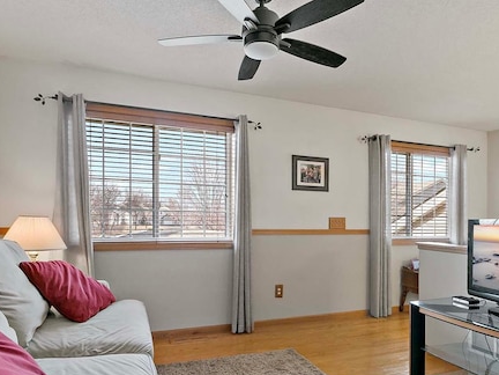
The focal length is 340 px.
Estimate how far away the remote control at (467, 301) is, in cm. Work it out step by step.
Opposite edges: (452, 298), (480, 303)
True size parallel to the image plane: about 18.3 cm
Apparent size = sqrt((480 - 452)^2 + (303 - 298)^2) = 28 px
Depth = focal length * true size / apparent size = 340 * 18.3 / 28 = 222.2 cm
